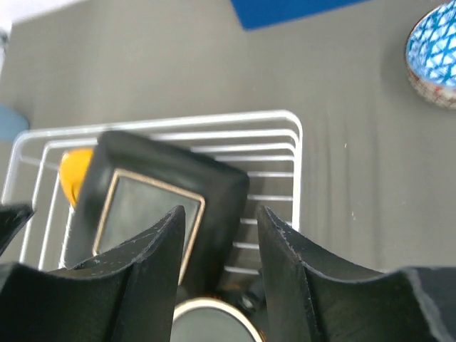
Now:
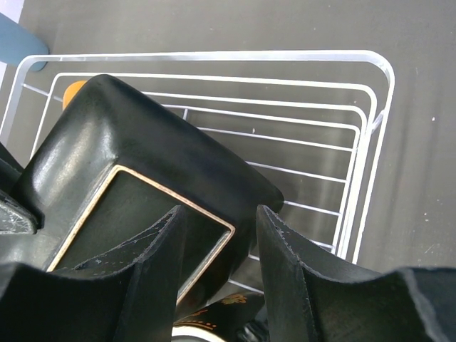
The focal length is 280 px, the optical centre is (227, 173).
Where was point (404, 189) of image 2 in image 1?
[335, 199]
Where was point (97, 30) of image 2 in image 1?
[74, 102]
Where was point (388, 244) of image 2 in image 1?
[332, 241]
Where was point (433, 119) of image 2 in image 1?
[345, 145]
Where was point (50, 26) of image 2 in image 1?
[27, 102]
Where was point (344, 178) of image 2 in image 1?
[293, 197]
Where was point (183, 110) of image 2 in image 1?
hidden
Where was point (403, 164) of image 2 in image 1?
[332, 181]
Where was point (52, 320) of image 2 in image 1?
on the gripper
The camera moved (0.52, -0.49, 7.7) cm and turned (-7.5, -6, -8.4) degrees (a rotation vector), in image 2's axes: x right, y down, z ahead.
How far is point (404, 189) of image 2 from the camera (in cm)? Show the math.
In image 1: (335, 199)
Lens distortion: small
Corrected for the turn = (335, 199) rotated by (7.5, 6, 8.4) degrees = (367, 181)
Disparity in x = 367 - 404 = -37 px
Pixels from centre = 367 - 227 = 140 px
Depth = (focal length * move right - pixels from centre * move ahead) / disparity = (280 * 0.52 - 140 * 7.7) / (-37) = (145.6 - 1078) / (-37) = -932.4 / (-37) = 25.2 cm
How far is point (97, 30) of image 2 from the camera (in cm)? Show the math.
In image 1: (74, 102)
Lens distortion: small
Corrected for the turn = (74, 102) rotated by (7.5, 6, 8.4) degrees = (118, 46)
Disparity in x = 118 - 97 = 21 px
Pixels from centre = 118 - 227 = -109 px
Depth = (focal length * move right - pixels from centre * move ahead) / disparity = (280 * 0.52 - (-109) * 7.7) / 21 = (145.6 - (-839.3)) / 21 = 984.9 / 21 = 46.9 cm
